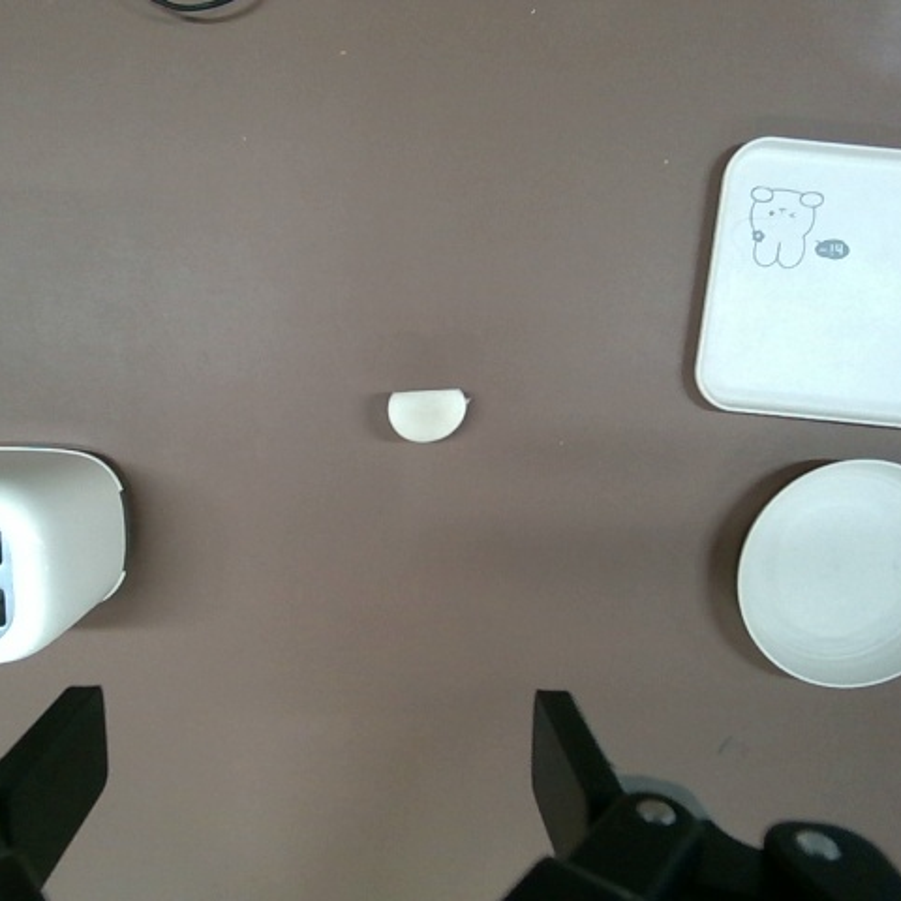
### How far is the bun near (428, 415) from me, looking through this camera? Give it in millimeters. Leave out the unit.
604

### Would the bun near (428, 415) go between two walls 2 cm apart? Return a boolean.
False

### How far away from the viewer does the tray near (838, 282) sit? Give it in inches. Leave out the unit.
23.6

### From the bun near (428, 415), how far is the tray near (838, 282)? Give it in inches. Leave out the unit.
14.1

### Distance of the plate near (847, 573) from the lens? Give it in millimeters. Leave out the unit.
632

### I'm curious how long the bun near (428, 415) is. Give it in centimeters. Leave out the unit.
6.4

